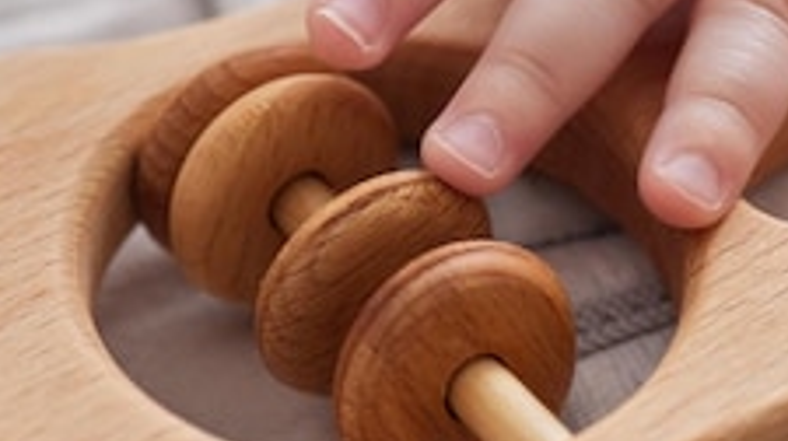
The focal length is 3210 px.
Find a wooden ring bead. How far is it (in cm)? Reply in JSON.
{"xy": [267, 169], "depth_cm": 28.8}
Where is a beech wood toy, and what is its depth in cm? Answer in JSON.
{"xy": [401, 358], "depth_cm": 26.6}
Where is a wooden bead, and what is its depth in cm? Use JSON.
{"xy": [457, 362], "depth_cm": 26.9}
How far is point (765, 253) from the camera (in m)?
0.279
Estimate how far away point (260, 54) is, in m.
0.299
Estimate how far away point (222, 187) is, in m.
0.286
